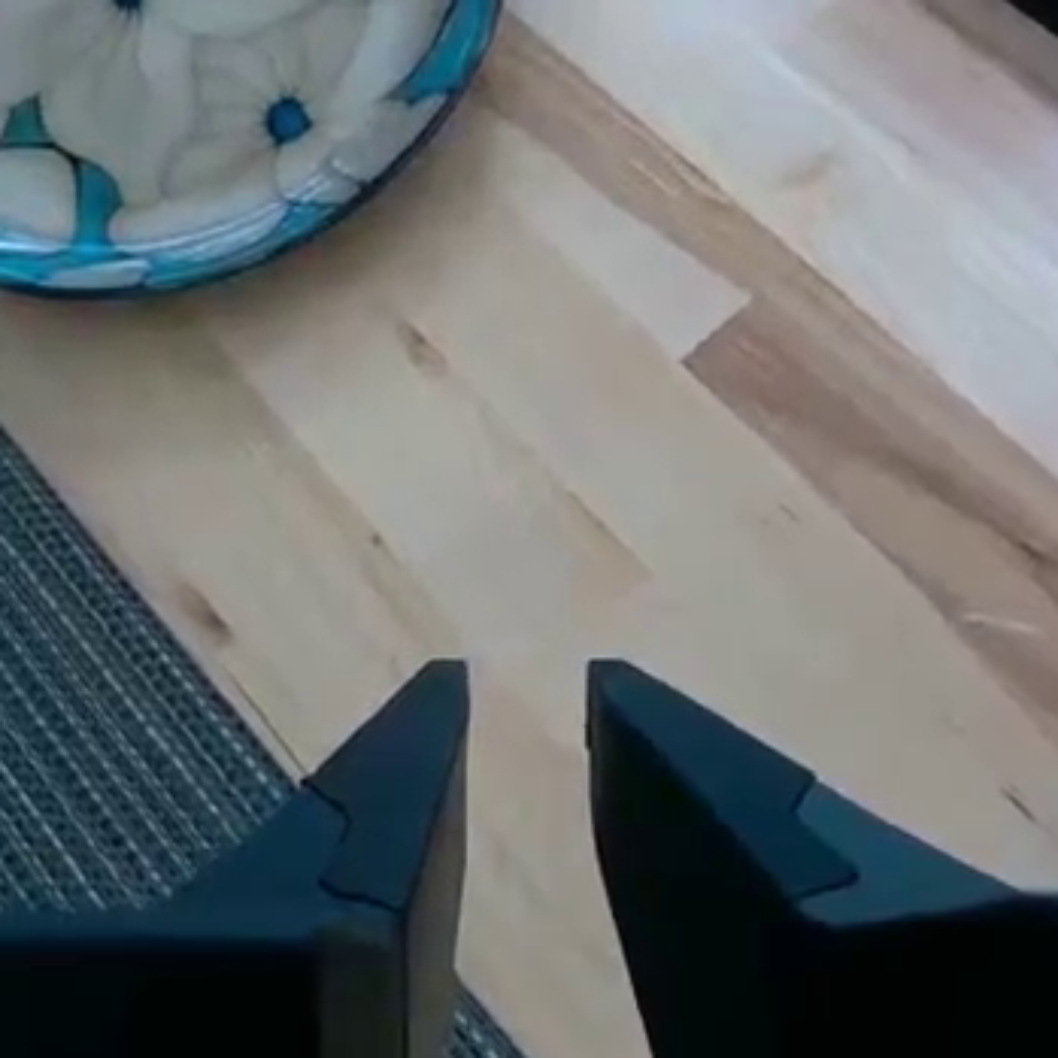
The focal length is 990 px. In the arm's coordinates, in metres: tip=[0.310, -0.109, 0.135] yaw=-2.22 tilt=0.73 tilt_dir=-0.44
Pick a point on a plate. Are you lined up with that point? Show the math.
Plate: at (107, 147)
Where the gripper would land, going straight down: (607, 813)
Offset right in the picture ≈ -0.141 m
Offset up in the picture ≈ 0.198 m
Picture right, in the arm's axes = (cos(yaw), sin(yaw)) = (cos(-2.22), sin(-2.22)) = (-0.605, -0.797)
Picture up, in the arm's axes = (-sin(yaw), cos(yaw)) = (0.797, -0.605)
Move = offset right × picture right + offset up × picture up = -0.141 × (-0.605, -0.797) + 0.198 × (0.797, -0.605) = (0.243, -0.007) m
Goal = tip + move = (0.310, -0.109) + (0.243, -0.007) = (0.553, -0.116) m
Length of the move = √(0.243² + (-0.007)²) = 0.243 m
Lined up (within 0.02 m)? 0.243 ≥ 0.02, so no
